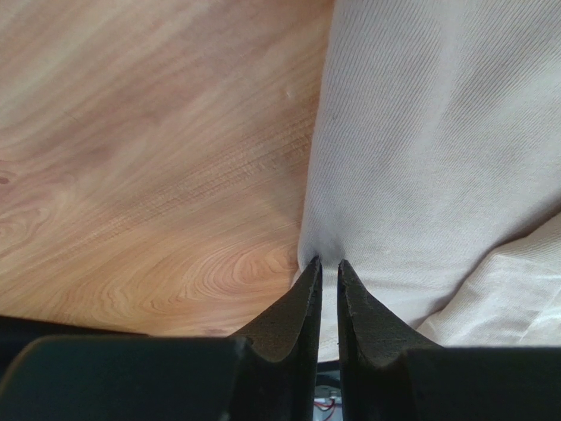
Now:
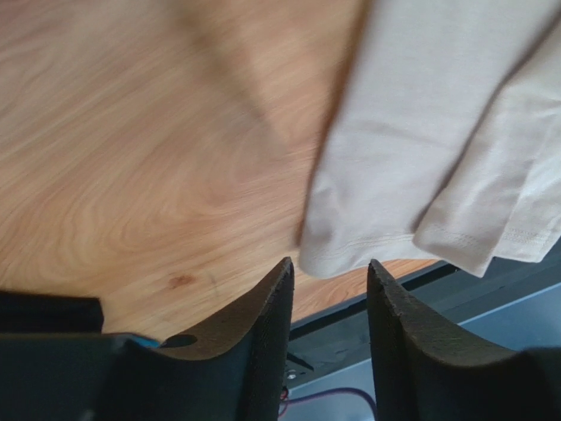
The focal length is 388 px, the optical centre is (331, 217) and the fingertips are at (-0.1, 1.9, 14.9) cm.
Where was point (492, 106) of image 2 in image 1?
[483, 265]
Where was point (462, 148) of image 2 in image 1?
[453, 288]
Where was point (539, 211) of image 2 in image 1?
out of view
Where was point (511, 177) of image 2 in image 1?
[513, 320]
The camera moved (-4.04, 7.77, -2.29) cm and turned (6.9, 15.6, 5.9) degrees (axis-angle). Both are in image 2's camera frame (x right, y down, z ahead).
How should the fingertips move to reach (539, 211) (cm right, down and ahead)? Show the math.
Match in image 1: out of view, so can't triangulate
Depth ≈ 24.9 cm
Right of the camera ≈ 13.5 cm
Down from the camera ≈ -0.4 cm
From the fingertips = (right, down, depth) − fingertips = (13.5, -0.4, 24.9) − (-0.1, 1.9, 14.9) = (13.6, -2.3, 10.0) cm
Is that point where the fingertips would close? no
